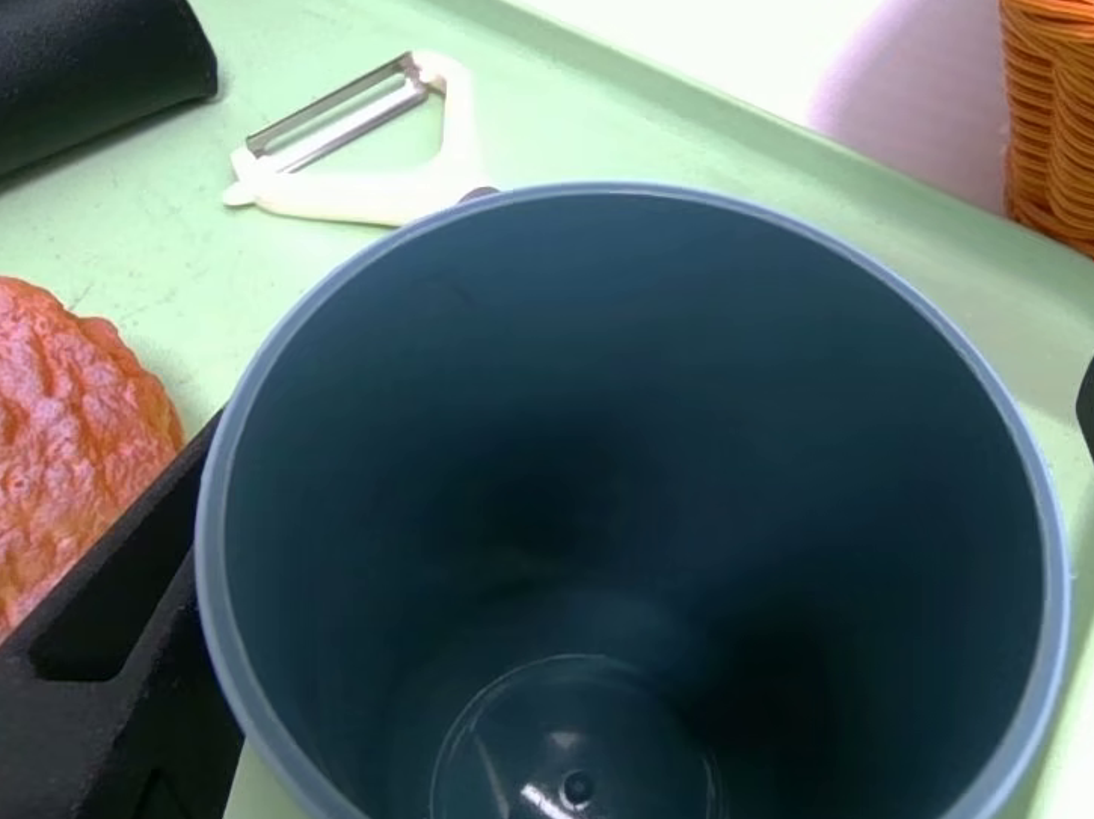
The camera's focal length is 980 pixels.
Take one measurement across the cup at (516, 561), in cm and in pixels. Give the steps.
True size ~ 6.6 cm
Opposite edges: (195, 556), (1065, 570)
Size in the image = sqrt((1065 - 195)**2 + (570 - 556)**2) = 870 px
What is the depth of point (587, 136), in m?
0.264
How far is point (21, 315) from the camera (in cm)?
15.0
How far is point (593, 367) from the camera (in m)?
0.121
